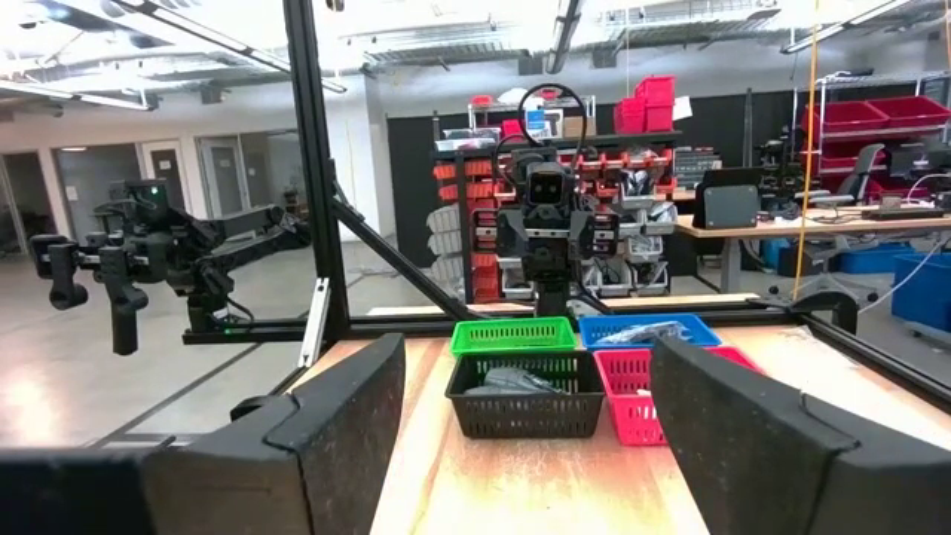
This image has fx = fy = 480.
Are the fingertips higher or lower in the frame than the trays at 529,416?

higher

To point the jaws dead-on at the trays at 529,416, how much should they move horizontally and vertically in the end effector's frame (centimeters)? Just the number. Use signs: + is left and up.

-3.6, -22.7

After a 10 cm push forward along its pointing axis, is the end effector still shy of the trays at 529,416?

yes

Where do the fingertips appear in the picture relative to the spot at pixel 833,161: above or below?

below

